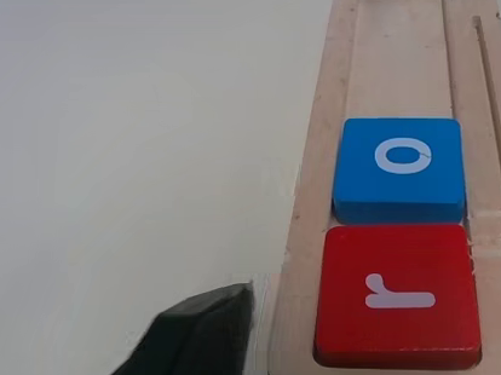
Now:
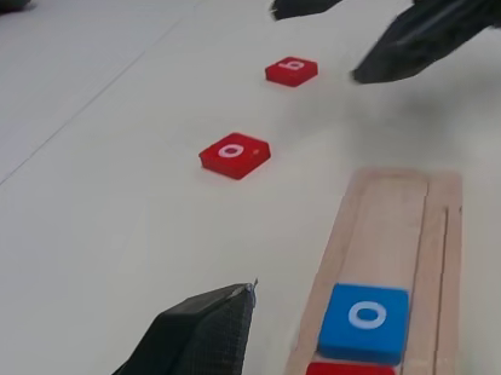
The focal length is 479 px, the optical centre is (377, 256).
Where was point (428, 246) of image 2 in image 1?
[464, 65]
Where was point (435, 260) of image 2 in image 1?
[478, 81]
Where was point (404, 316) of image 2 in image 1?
[457, 152]
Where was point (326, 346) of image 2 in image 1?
[347, 205]
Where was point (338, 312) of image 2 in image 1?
[357, 157]
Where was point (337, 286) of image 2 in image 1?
[348, 122]
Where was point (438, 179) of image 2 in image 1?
out of view
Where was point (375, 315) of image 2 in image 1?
[415, 154]
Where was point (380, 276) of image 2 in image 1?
[404, 109]
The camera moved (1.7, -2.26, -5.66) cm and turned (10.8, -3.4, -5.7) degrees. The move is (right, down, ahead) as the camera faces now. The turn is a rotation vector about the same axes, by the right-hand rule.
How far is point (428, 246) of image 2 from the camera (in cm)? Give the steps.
In image 1: (464, 65)
Lens distortion: small
Corrected for the turn = (464, 65) rotated by (-10.8, 3.4, 5.7) degrees = (502, 172)
Disparity in x = 502 - 428 = 74 px
Pixels from centre = 502 - 377 = 125 px
Depth = (focal length * move right - pixels from centre * move ahead) / disparity = (479 * 1.7 - 125 * (-5.66)) / 74 = (814.3 - (-707.5)) / 74 = 1521.8 / 74 = 20.6 cm
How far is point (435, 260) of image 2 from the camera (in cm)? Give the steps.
In image 1: (478, 81)
Lens distortion: small
Corrected for the turn = (478, 81) rotated by (-10.8, 3.4, 5.7) degrees = (515, 188)
Disparity in x = 515 - 435 = 80 px
Pixels from centre = 515 - 377 = 138 px
Depth = (focal length * move right - pixels from centre * move ahead) / disparity = (479 * 1.7 - 138 * (-5.66)) / 80 = (814.3 - (-781.08)) / 80 = 1595.38 / 80 = 19.9 cm
